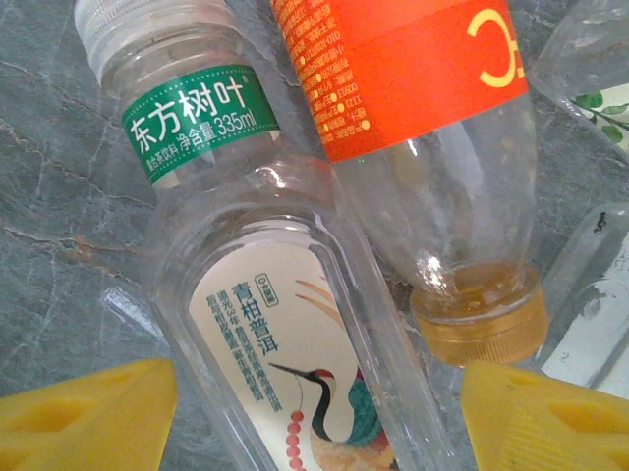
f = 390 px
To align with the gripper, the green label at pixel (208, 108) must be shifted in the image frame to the right.
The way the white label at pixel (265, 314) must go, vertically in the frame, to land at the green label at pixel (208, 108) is up.
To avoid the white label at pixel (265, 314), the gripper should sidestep right.
